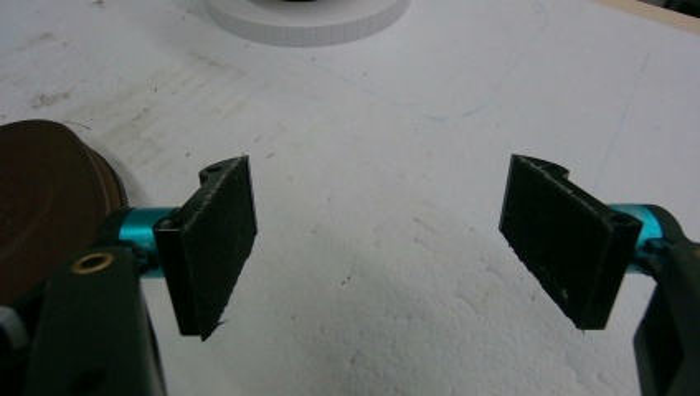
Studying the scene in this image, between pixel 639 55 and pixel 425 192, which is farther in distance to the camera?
pixel 639 55

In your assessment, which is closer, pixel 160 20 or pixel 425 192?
pixel 425 192

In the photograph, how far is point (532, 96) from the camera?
0.218 meters

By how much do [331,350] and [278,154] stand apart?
0.103 meters

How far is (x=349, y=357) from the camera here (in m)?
0.134

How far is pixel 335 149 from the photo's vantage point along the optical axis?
19.4cm

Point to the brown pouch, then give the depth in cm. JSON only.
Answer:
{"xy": [45, 205], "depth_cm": 14.3}

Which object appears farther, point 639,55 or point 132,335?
point 639,55

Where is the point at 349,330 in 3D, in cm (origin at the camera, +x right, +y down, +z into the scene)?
(0.0, 5.2, 13.9)

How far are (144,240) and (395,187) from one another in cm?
12.2

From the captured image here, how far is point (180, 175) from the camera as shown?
18.3 cm

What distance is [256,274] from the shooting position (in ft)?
0.501

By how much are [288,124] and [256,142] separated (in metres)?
0.021

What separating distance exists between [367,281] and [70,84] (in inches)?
8.84

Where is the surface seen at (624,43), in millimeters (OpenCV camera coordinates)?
(194, -109, 251)

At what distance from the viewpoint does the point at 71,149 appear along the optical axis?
15.9 cm

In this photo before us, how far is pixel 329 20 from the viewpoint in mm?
244

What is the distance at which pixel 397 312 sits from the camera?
14.4 cm
